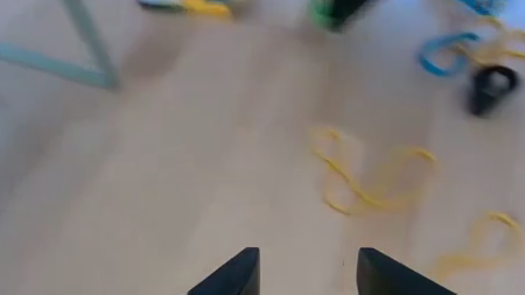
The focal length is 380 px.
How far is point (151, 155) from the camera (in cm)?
29.2
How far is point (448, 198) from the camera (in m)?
0.27
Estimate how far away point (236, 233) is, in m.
0.26
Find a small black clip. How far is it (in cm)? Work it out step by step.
Position in the image: (491, 90)
Endpoints: (469, 104), (509, 68)
Apparent size = √((509 - 469)² + (104 - 68)²) = 54 px
Physical size ≈ 4.7 cm
Depth = focal length × physical size / apparent size = 380 × 4.7 / 54 = 33.1 cm
